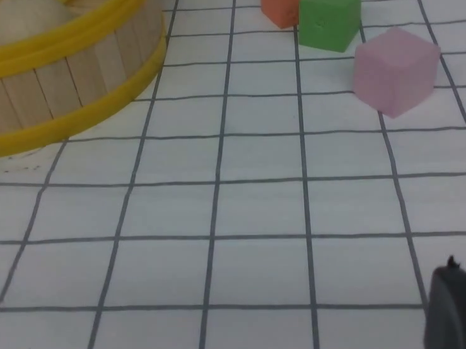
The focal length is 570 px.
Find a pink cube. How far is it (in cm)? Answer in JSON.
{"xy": [396, 58], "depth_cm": 33.4}
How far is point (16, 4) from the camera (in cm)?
36.0
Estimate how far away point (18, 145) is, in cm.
34.6
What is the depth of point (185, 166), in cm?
32.9
